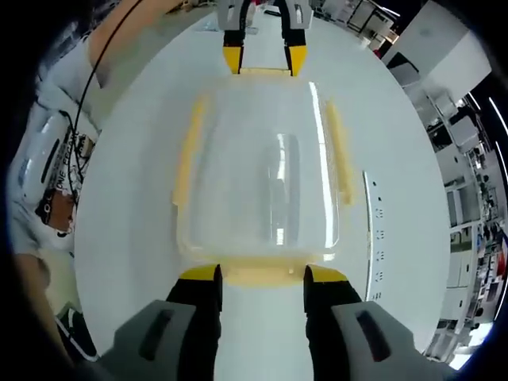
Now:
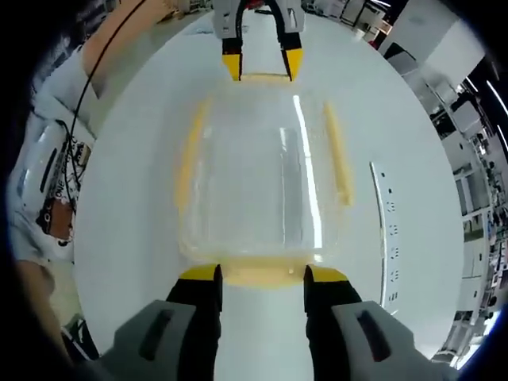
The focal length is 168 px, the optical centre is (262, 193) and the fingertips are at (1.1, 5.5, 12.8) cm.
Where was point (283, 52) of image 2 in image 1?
[286, 49]
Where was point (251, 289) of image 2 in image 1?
[250, 288]
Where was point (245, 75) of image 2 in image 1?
[245, 69]
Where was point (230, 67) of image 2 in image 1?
[230, 59]
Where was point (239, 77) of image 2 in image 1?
[238, 70]
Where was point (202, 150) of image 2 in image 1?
[201, 147]
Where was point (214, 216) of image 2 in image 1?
[212, 213]
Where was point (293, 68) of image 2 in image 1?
[295, 64]
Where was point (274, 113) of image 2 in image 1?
[273, 108]
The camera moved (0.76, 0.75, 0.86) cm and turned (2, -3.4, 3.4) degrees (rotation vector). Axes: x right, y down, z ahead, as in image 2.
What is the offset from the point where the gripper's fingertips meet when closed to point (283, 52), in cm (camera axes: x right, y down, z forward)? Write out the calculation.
In image 1: (286, 49)
Lens distortion: too large to triangulate
Depth ≈ 14.7 cm
Right of the camera ≈ 2.6 cm
Down from the camera ≈ -16.8 cm
Offset = (right, down, depth) - fingertips = (2.6, -16.8, 14.7) - (1.1, 5.5, 12.8) = (1.5, -22.3, 1.9) cm
Would the fingertips close on that exact spot? no
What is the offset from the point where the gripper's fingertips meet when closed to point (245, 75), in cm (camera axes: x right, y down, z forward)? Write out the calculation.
In image 1: (245, 69)
Lens distortion: too large to triangulate
Depth ≈ 17.3 cm
Right of the camera ≈ -2.1 cm
Down from the camera ≈ -14.8 cm
Offset = (right, down, depth) - fingertips = (-2.1, -14.8, 17.3) - (1.1, 5.5, 12.8) = (-3.2, -20.3, 4.5) cm
Would the fingertips close on that exact spot? no
